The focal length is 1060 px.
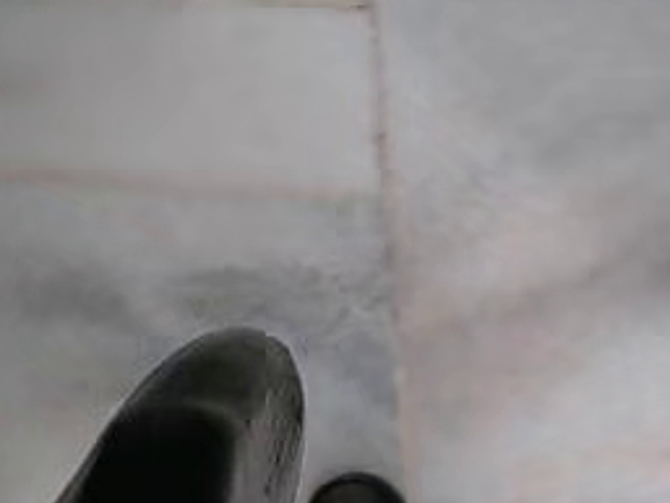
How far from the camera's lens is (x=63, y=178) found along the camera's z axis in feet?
2.150

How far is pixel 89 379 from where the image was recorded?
64.8 cm

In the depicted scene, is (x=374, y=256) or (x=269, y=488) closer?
(x=269, y=488)

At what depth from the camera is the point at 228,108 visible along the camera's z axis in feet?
2.126

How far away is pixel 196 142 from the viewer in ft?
2.128

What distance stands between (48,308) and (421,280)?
9.03 inches

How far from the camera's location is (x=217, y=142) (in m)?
0.648

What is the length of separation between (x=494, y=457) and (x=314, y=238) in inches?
6.65

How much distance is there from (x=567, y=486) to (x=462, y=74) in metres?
0.252

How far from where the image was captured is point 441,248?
632 millimetres

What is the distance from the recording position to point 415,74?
2.096ft

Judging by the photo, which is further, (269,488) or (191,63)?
(191,63)

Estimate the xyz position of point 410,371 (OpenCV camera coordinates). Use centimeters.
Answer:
(4.6, 7.2, 63.0)

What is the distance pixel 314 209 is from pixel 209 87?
99 mm

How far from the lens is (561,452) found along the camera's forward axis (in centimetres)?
61.9

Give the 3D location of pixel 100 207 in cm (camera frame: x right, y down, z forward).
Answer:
(-14.3, -2.7, 65.2)

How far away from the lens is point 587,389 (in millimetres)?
620

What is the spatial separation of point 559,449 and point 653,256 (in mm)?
127

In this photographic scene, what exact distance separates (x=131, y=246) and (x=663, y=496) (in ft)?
1.151

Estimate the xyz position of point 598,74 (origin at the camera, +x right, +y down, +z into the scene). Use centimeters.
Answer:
(15.7, -10.5, 63.0)
